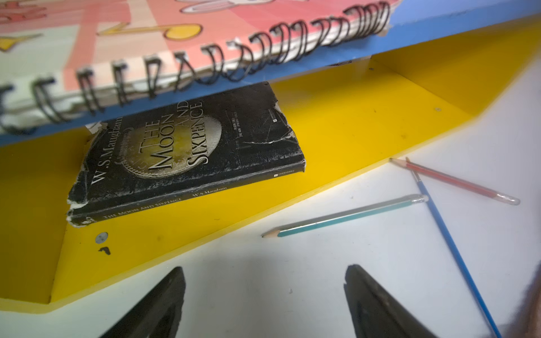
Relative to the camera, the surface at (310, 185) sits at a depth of 197 mm.
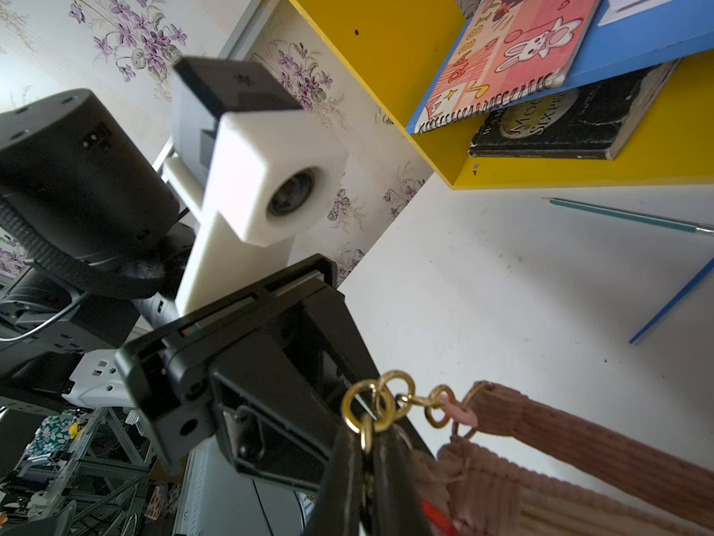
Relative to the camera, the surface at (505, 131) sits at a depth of 453 mm.
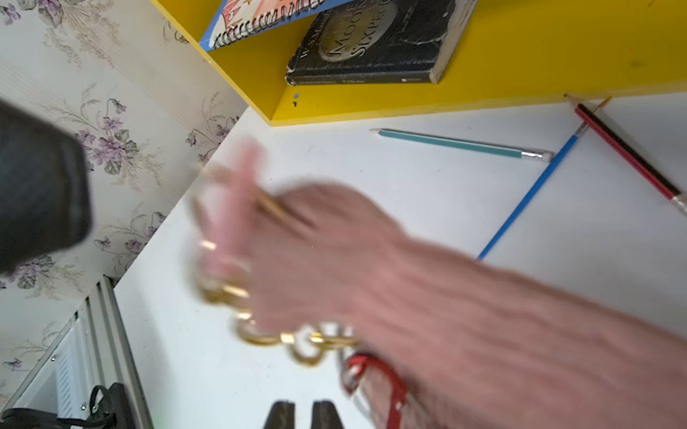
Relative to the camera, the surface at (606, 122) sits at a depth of 285 mm.
